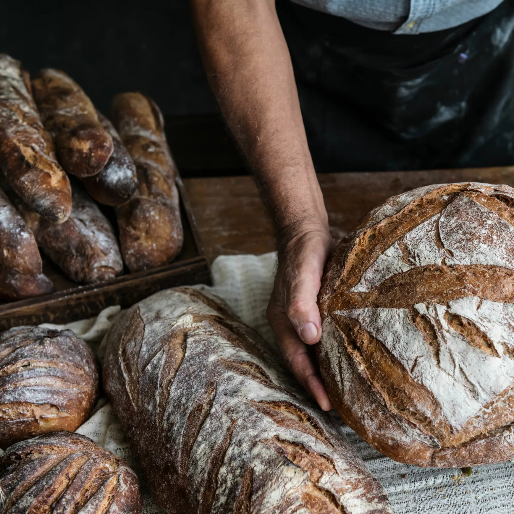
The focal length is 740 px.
Question: Where along the depth axis is the round sourdough loaf seen at (457, 325), counting from the camera, in inches?
Answer: Around 26.4 inches.

Question: What's the distance to the baguette seen at (153, 189) from the camera position, in inches?
Answer: Around 39.5 inches.

Question: From the camera's point of view, how much farther is pixel (260, 64) than pixel (205, 424), in inches?
Answer: Around 6.7 inches.

Question: How far into the scene is pixel (14, 157), counting from the camera, in inches?
Answer: Around 35.2 inches.

